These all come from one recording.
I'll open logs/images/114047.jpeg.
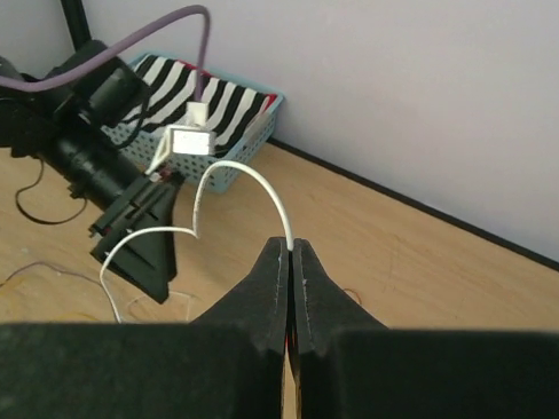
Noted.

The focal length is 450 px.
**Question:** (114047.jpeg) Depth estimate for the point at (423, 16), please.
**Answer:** Approximately 55.9 centimetres

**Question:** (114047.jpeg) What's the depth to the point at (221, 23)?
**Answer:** Approximately 74.3 centimetres

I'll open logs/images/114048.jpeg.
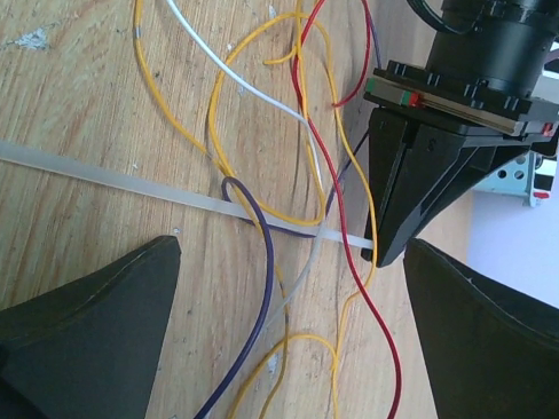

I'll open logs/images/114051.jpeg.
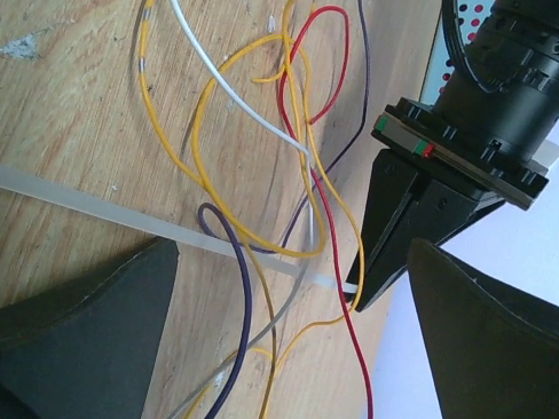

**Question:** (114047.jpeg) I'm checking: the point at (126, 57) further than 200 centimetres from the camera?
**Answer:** No

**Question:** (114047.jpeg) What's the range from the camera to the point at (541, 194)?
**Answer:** Approximately 62.6 centimetres

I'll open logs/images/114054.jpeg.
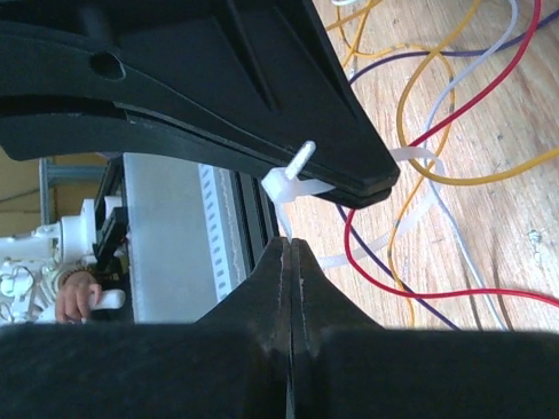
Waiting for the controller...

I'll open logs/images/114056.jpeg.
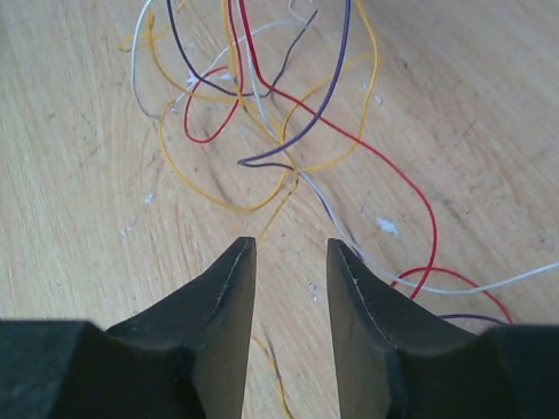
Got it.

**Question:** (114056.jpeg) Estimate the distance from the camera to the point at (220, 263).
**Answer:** Approximately 11.6 centimetres

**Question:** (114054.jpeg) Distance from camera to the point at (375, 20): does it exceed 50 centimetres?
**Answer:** No

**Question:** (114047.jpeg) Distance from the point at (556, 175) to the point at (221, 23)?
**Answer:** Approximately 56.5 centimetres

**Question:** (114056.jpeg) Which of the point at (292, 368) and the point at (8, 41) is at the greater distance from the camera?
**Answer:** The point at (8, 41)

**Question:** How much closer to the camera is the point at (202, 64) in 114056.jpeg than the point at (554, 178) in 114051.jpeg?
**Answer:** 20.6 centimetres

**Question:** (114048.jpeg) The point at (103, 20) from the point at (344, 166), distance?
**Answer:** Approximately 16.6 centimetres

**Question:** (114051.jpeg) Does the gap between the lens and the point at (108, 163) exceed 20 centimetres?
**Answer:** No

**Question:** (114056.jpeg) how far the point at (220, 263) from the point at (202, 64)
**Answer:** Approximately 30.1 centimetres

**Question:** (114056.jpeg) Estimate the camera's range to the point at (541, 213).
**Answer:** Approximately 27.6 centimetres

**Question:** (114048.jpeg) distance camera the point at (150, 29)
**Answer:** Approximately 14.5 centimetres

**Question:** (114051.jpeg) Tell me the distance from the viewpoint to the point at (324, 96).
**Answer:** Approximately 25.1 centimetres

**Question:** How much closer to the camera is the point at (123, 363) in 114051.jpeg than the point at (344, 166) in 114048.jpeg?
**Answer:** 15.7 centimetres

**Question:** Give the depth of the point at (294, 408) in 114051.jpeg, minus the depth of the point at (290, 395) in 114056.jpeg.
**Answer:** 8.7 centimetres

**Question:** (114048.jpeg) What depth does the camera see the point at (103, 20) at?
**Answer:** Approximately 13.1 centimetres

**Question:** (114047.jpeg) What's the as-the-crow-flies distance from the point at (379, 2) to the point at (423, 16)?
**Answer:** Approximately 6.1 centimetres

